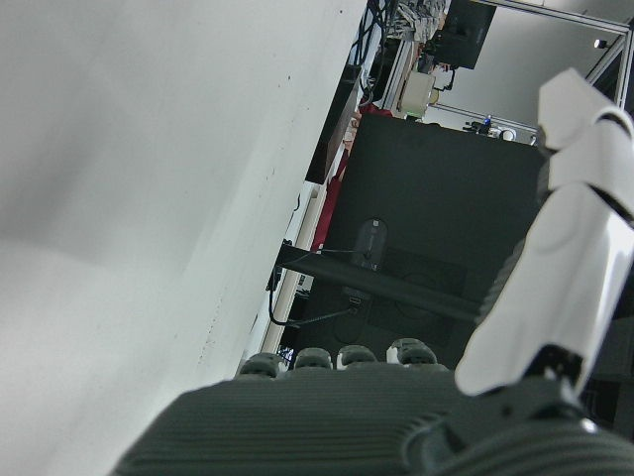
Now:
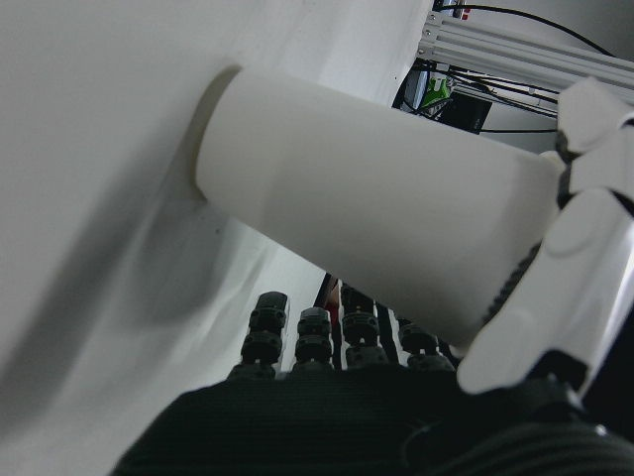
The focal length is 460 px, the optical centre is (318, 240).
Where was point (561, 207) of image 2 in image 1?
on the gripper
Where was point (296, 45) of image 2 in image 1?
out of view
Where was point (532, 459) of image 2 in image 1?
on the gripper
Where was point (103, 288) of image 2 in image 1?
out of view
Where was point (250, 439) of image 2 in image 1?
on the gripper
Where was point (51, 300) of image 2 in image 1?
out of view
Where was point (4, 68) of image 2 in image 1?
out of view
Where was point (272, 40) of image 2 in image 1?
out of view
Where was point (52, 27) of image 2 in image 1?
out of view
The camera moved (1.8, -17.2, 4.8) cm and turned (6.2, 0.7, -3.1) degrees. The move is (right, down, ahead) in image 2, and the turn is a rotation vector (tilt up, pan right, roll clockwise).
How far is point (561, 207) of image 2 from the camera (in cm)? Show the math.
In image 1: it moves with the camera, so can't triangulate
Estimated depth ≈ 9.1 cm
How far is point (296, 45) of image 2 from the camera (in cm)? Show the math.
In image 1: out of view, so can't triangulate
Estimated depth ≈ 20.1 cm
